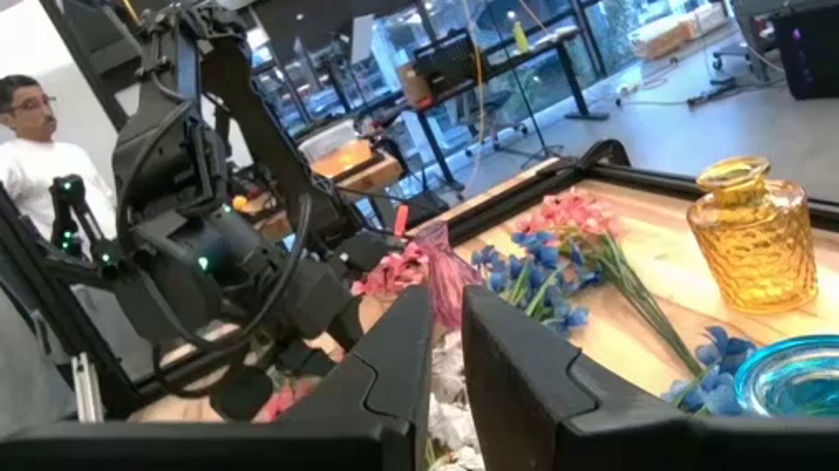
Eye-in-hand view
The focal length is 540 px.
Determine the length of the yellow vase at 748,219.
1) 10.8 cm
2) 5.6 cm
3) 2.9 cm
1) 10.8 cm
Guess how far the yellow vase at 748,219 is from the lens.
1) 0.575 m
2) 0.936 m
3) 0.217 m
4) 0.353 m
4) 0.353 m
